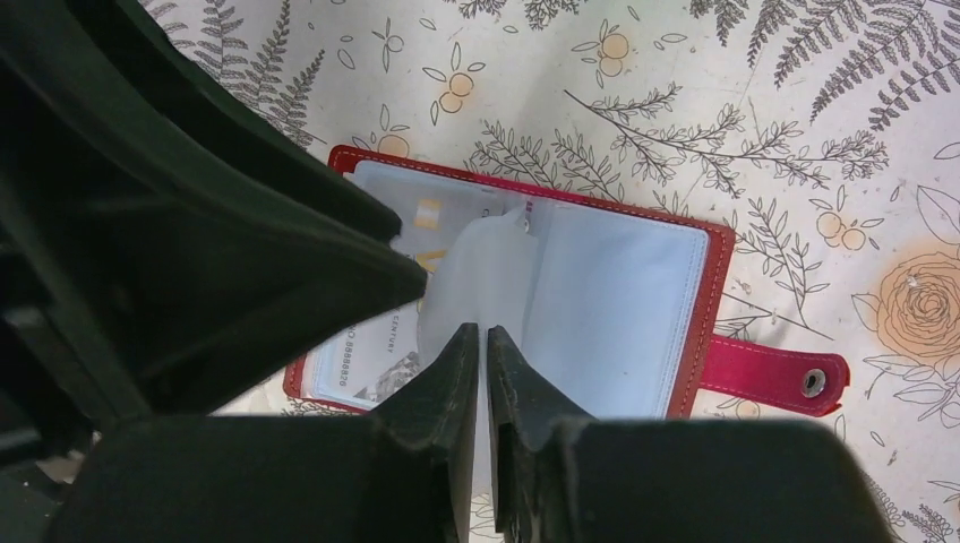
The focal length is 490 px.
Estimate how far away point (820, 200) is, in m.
0.183
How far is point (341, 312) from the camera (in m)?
0.137
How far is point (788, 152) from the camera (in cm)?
18.3
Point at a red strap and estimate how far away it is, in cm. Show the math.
Position in the image: (754, 372)
Endpoints: (704, 366), (844, 388)
Apparent size = sqrt((844 - 704)**2 + (388 - 366)**2) = 142 px
Real size ~ 4.7 cm
Distance = focal length * real size / apparent size = 490 * 4.7 / 142 = 16.2 cm
